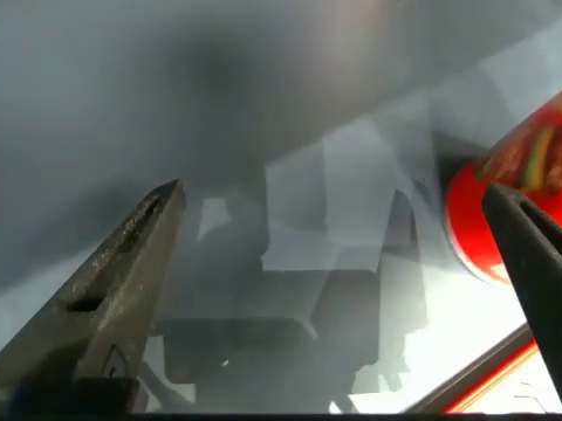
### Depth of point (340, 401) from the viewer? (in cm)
13.9 centimetres.

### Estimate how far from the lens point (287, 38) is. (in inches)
7.4 inches.

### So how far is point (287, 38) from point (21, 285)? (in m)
0.156 metres.

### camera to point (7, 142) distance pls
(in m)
0.165 metres.

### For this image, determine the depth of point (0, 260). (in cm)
15.1 centimetres.

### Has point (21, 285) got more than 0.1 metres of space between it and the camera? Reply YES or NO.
YES.

